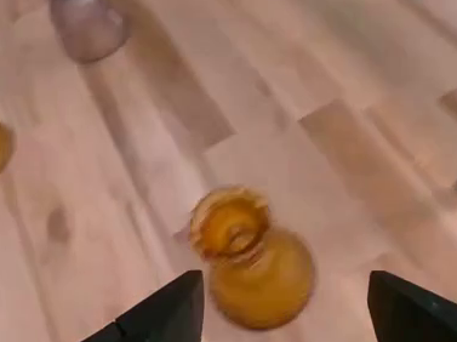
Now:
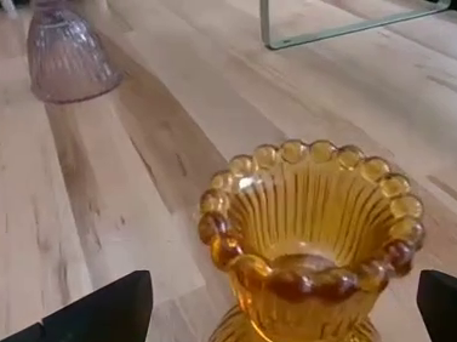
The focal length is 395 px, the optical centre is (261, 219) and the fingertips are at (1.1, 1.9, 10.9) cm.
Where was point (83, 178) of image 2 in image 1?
[124, 134]
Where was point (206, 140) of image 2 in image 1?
[204, 88]
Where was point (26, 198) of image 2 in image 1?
[94, 159]
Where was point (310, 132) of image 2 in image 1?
[279, 71]
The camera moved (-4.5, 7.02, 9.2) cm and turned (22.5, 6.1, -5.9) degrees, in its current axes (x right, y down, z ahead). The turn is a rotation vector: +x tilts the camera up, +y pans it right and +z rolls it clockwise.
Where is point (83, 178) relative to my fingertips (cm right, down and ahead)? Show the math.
Match in image 1: (124, 134)
Lens distortion: small
With the camera's turn undone = (124, 134) rotated by (-22.5, -6.1, 5.9) degrees = (79, 274)
Disparity in y = 274 − 178 = 96 px
Pixels from centre = 274 − 219 = 55 px
Depth = (focal length × move down − pixels from centre × move ahead) / disparity = (395 × 7.02 − 55 × 9.2) / 96 = (2772.9 − 506) / 96 = 2266.9 / 96 = 23.6 cm
Right of the camera = (x − centre x) × depth / focal length = (83 − 261) × 23.6 / 395 = -10.6 cm
Down from the camera = (y − centre y) × depth / focal length = (178 − 219) × 23.6 / 395 = -2.4 cm
From the fingertips = (right, down, depth) − fingertips = (-10.6, -2.4, 23.6) − (1.1, 1.9, 10.9) = (-11.7, -4.3, 12.7) cm
If I closed now, would that point be between the fingertips? no
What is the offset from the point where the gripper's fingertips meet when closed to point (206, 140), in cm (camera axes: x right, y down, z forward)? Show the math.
Match in image 1: (204, 88)
Lens distortion: small
With the camera's turn undone = (204, 88) rotated by (-22.5, -6.1, 5.9) degrees = (169, 240)
Disparity in y = 240 − 140 = 100 px
Pixels from centre = 240 − 219 = 21 px
Depth = (focal length × move down − pixels from centre × move ahead) / disparity = (395 × 7.02 − 21 × 9.2) / 100 = (2772.9 − 193.2) / 100 = 2579.7 / 100 = 25.8 cm
Right of the camera = (x − centre x) × depth / focal length = (206 − 261) × 25.8 / 395 = -3.6 cm
Down from the camera = (y − centre y) × depth / focal length = (140 − 219) × 25.8 / 395 = -5.2 cm
From the fingertips = (right, down, depth) − fingertips = (-3.6, -5.2, 25.8) − (1.1, 1.9, 10.9) = (-4.7, -7.1, 14.9) cm
If I closed now, would that point be between the fingertips? no
